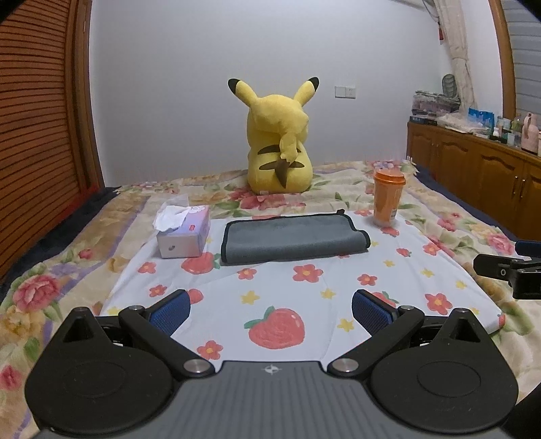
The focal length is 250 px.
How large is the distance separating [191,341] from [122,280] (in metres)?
0.214

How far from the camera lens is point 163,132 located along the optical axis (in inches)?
64.02

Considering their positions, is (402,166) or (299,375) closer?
(299,375)

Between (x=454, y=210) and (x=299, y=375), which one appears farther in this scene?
(x=454, y=210)

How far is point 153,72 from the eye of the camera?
1401 millimetres

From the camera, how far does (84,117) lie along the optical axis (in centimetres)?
133.6

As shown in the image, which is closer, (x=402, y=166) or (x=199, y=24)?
(x=402, y=166)

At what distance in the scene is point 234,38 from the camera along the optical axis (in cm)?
137.4

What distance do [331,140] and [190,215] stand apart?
157.6 cm

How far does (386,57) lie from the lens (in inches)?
58.90

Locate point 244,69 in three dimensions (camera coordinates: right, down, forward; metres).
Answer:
(-0.203, -1.162, 1.500)

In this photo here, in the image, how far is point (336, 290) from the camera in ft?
1.292

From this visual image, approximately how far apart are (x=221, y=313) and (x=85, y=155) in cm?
88.8

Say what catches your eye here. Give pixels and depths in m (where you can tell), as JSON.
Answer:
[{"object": "grey towel", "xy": [291, 238], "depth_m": 0.517}, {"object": "tissue box", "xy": [183, 233], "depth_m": 0.472}, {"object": "yellow plush toy", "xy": [279, 142], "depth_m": 0.808}, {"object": "slatted wooden door", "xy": [37, 135]}, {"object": "orange cup", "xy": [388, 198], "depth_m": 0.553}]

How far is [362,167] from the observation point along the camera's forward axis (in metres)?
1.113

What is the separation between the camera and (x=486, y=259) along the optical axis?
15.3 cm

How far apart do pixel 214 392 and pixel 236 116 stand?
1841 millimetres

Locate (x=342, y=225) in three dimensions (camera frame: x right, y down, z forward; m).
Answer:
(0.164, -0.018, 0.582)
